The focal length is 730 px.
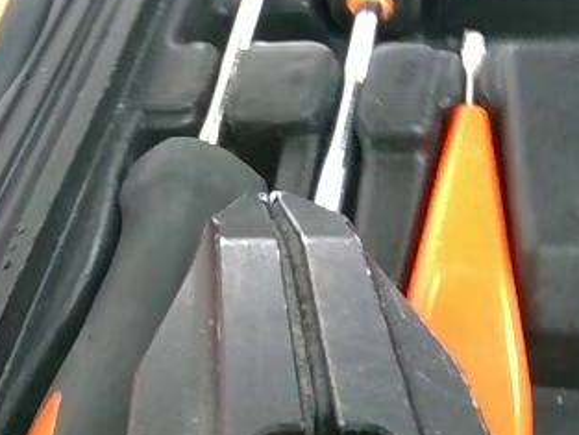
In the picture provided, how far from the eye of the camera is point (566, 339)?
0.330 feet

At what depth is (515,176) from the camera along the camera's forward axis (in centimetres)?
11.0

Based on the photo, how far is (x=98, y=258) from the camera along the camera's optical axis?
0.111m

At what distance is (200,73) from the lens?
0.131m

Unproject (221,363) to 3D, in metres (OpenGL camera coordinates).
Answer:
(-0.006, -0.013, -0.064)

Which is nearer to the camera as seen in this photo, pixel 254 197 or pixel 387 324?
pixel 387 324

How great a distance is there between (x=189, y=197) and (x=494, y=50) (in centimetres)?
5.8

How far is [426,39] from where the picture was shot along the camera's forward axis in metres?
0.148

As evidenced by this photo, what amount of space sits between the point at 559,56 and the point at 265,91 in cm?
4.8

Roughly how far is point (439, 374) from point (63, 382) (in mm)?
53

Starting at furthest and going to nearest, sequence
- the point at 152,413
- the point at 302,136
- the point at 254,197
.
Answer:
the point at 302,136, the point at 254,197, the point at 152,413

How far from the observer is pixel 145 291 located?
102 millimetres

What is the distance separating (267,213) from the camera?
9.4 centimetres

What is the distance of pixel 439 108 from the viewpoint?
12.0 centimetres

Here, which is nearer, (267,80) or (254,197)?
(254,197)

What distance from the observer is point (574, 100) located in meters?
0.115

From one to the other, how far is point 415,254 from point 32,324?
0.056 m

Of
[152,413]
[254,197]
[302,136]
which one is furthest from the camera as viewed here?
[302,136]

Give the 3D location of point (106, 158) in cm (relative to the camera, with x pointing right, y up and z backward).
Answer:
(-3.1, 1.0, -12.0)

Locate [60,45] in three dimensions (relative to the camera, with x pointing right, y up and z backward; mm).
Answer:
(-43, 32, -131)

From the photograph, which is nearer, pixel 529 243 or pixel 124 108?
pixel 529 243

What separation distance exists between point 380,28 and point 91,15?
2.25 inches

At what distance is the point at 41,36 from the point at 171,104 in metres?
0.031
